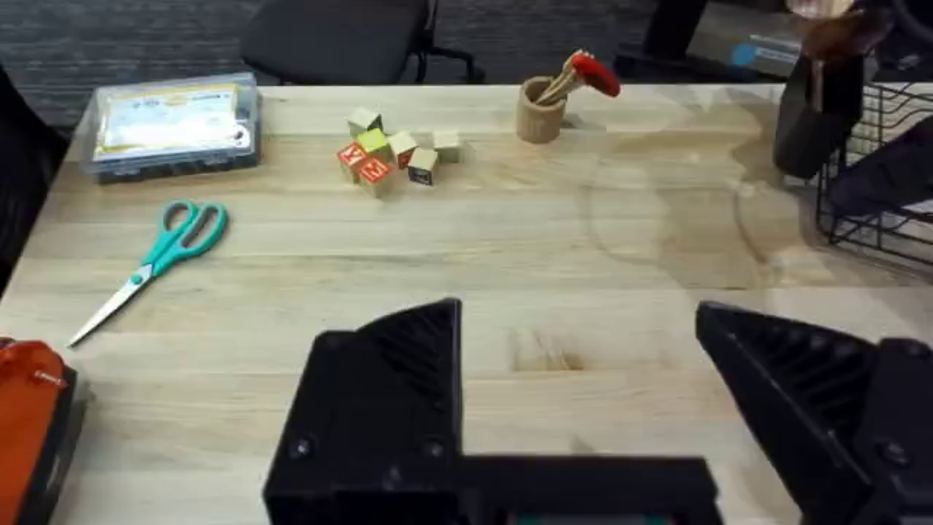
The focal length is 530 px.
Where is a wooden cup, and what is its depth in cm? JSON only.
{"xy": [540, 118], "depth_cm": 64.6}
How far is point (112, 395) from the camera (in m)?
0.53
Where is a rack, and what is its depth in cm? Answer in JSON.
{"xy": [889, 235], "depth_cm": 61.4}
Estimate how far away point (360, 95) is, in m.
0.72
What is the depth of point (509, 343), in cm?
55.3
